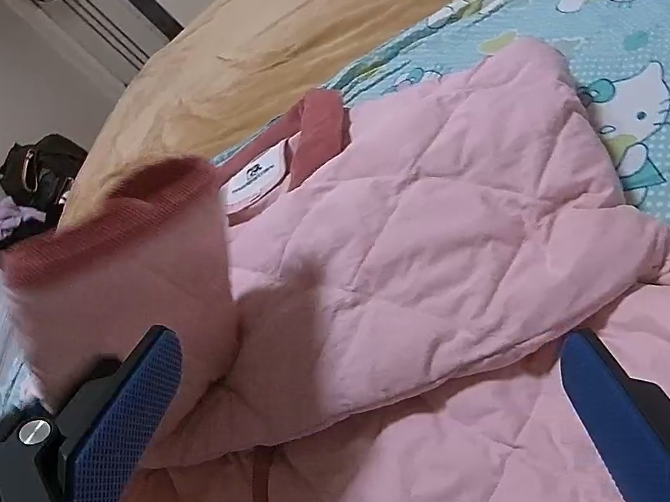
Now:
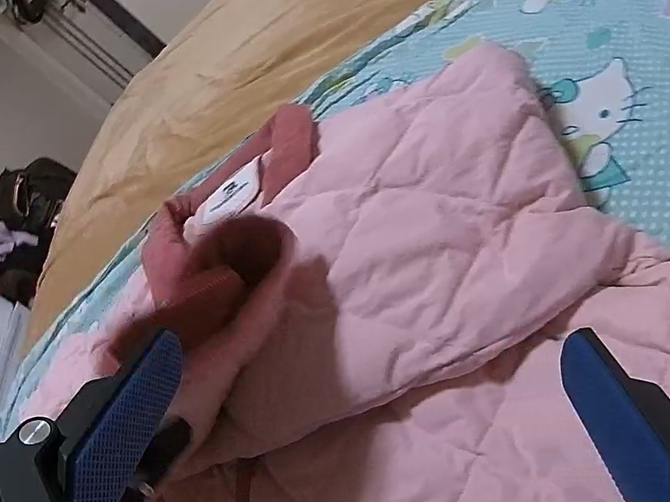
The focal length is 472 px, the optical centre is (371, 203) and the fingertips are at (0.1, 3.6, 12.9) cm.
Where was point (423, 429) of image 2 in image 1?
[458, 421]
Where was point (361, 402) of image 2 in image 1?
[393, 393]
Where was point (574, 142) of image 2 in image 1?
[612, 142]
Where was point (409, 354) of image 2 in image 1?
[450, 344]
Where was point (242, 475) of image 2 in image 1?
[259, 463]
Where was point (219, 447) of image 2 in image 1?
[234, 435]
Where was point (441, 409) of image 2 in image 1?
[478, 401]
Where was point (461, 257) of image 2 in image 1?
[504, 249]
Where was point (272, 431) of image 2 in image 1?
[293, 421]
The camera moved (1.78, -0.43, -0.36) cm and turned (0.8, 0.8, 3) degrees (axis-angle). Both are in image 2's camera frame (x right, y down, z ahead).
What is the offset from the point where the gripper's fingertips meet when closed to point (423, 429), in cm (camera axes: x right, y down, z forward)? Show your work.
In image 1: (458, 421)
Lens distortion: too large to triangulate
Depth by eye ≈ 19.6 cm
Right of the camera ≈ 2.3 cm
Down from the camera ≈ 10.3 cm
Offset = (right, down, depth) − fingertips = (2.3, 10.3, 19.6) − (0.1, 3.6, 12.9) = (2.2, 6.7, 6.7) cm
Is that point where the fingertips would close? no
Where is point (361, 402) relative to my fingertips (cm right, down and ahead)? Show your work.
In image 1: (393, 393)
Lens distortion: too large to triangulate
Depth by eye ≈ 20.7 cm
Right of the camera ≈ -0.5 cm
Down from the camera ≈ 9.3 cm
Offset = (right, down, depth) − fingertips = (-0.5, 9.3, 20.7) − (0.1, 3.6, 12.9) = (-0.6, 5.7, 7.8) cm
Is that point where the fingertips would close? no
